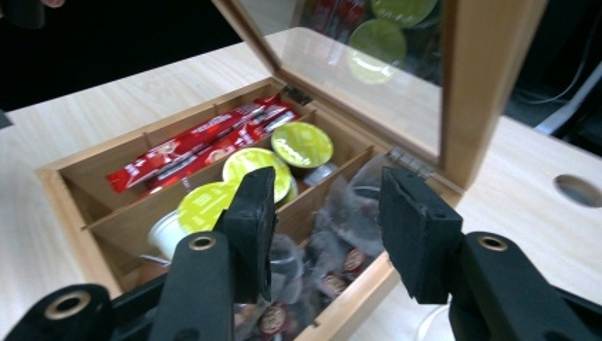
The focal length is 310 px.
1. depth of the hinges seen at (405,161)
Use millimetres. Number only.
250
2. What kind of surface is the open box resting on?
A pale wooden tabletop
3. camera to the point at (403,239) longer than camera to the point at (199,93)? Answer yes or no.
no
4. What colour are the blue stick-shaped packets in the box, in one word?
Red
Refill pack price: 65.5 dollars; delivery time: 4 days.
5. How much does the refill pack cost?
The refill pack costs 65.5 dollars.
6. How far away does the point at (151,213) sit from the point where this was shot? Use millimetres. Number only.
222
7. What's the z-distance of the point at (125,317) from the camera? Use millimetres. Number only.
61
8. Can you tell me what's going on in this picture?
A black two-fingered gripper is positioned over an open wooden box with a clear lid, whose compartments hold red stick packets, tubs with green lids and small clear-wrapped items.
